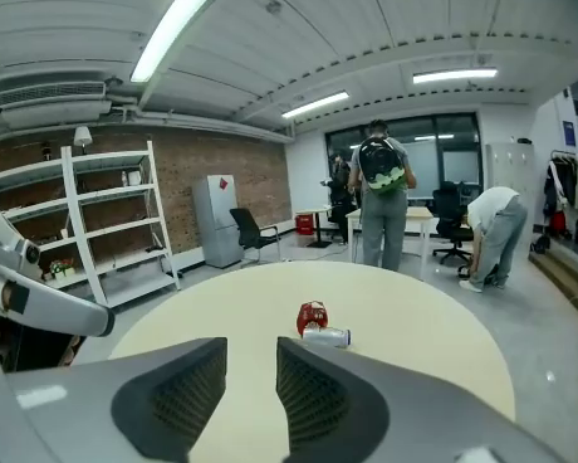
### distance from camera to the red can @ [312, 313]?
approx. 1.3 ft

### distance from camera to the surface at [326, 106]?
approx. 12.6 ft

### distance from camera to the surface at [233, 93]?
approx. 8.8 ft

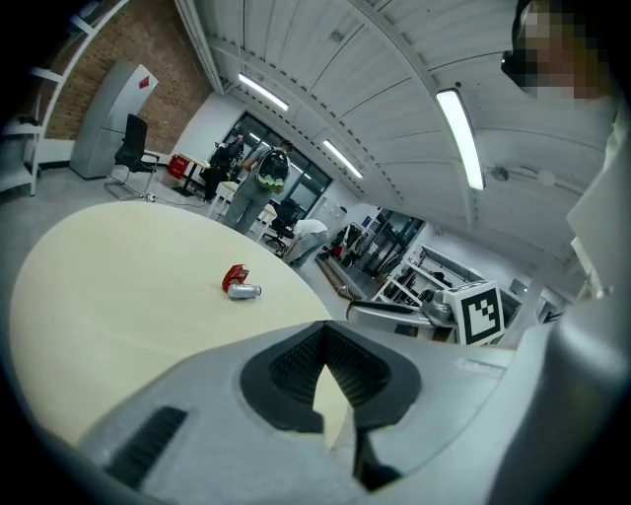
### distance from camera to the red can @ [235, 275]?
approx. 1.3 ft

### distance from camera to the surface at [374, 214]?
approx. 18.8 ft

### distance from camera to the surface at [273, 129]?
approx. 12.0 ft

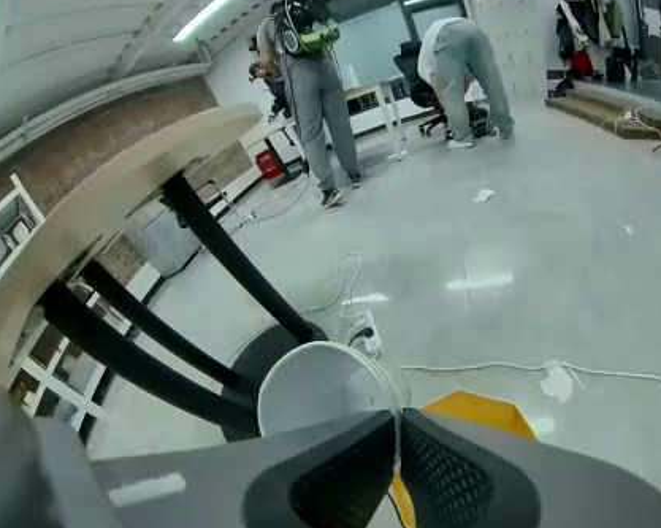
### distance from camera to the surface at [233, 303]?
approx. 5.1 ft

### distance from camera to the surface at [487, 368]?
approx. 1.7 ft

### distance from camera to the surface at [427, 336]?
approx. 2.3 ft

